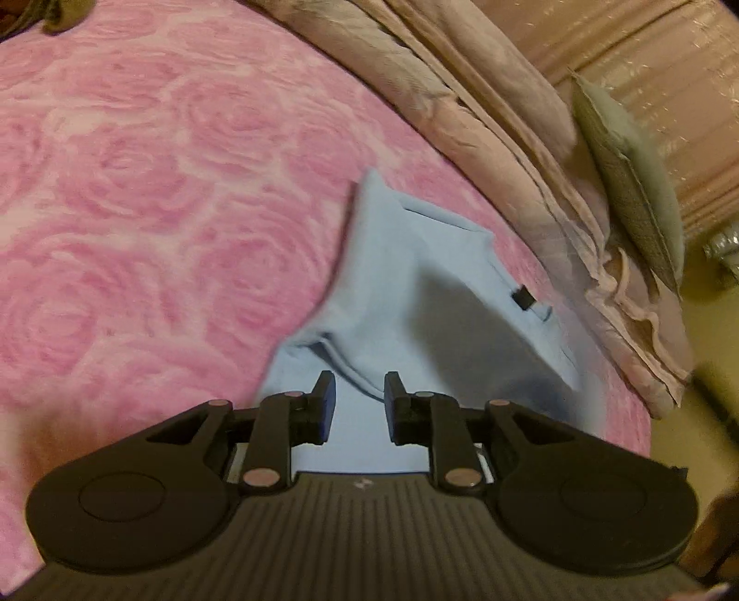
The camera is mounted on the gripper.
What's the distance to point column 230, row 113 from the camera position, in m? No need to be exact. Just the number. 0.25
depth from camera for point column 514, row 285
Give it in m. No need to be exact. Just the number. 0.43
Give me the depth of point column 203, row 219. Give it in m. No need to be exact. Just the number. 0.21
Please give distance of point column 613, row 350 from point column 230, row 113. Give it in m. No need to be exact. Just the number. 0.78
